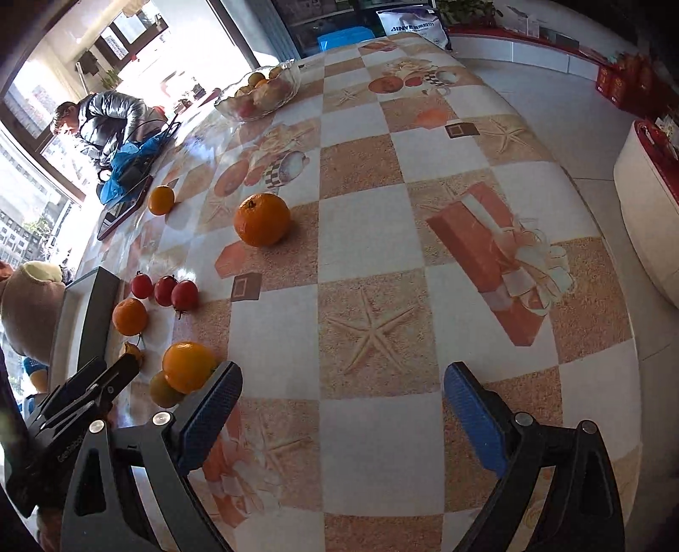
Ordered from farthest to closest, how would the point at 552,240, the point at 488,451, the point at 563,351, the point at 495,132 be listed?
the point at 495,132, the point at 552,240, the point at 563,351, the point at 488,451

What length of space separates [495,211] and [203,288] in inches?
8.23

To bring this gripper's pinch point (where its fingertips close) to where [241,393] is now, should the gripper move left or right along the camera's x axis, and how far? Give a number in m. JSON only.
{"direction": "left", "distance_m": 0.061}

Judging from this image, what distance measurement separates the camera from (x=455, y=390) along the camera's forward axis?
0.10m

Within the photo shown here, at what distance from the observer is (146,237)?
0.809 feet

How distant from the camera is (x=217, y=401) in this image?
8.6cm

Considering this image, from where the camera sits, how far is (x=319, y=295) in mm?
149

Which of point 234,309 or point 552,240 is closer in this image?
point 552,240

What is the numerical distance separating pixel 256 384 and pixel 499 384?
130 mm

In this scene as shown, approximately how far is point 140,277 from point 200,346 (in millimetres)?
125

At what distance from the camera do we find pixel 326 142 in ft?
0.68

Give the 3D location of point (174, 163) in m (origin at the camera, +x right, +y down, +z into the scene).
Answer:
(-0.260, -0.196, 0.310)

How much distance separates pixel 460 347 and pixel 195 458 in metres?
0.12

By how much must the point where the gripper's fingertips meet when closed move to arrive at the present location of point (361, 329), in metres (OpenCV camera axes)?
(0.009, -0.016, 0.005)

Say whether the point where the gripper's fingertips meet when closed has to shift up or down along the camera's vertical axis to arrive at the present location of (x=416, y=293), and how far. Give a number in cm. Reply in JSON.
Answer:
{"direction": "up", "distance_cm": 3.5}

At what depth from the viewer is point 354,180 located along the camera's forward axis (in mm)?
177

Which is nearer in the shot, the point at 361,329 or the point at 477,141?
the point at 361,329

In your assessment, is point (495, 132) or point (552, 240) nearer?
point (552, 240)

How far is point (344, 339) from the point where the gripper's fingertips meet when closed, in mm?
12

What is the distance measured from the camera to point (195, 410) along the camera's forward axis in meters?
0.07

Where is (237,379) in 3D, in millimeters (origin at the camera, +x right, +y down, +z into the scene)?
(-48, 41, 108)

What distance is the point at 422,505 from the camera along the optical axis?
0.09m

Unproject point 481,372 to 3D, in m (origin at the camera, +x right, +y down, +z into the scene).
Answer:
(0.066, 0.039, 0.107)

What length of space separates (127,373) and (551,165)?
342 millimetres

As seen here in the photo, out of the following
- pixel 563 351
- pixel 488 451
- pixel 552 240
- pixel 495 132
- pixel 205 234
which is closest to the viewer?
pixel 488 451

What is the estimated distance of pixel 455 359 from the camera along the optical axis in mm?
114

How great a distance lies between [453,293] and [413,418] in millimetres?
65
